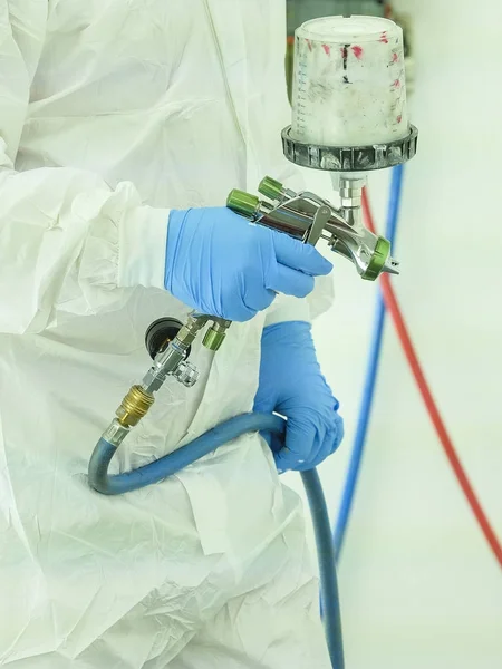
I'm curious how long the spray paint gun is. Answer in a sentence. Taking its longest dimension, the spray paint gun measures about 41.6 cm.
Ignore everything else; how wide is the gravity feed paint cup? Answer in a sentence. The span of the gravity feed paint cup from edge to edge is 10.6 cm.
Any idea how wide the brass fitting is? Answer in a sentence. Width-wise, the brass fitting comes in at 2.4 cm.
Is the breadth of the second blue nitrile glove near (234, 263) smaller than 5 cm? (Y/N) N
What's the depth of the spray gun body in this frame? Answer in a sentence. Along the camera's viewing axis, the spray gun body is 111.2 cm out.
real length of the brass fitting? Answer in a sentence. From one end to the other, the brass fitting is roughly 3.6 cm.
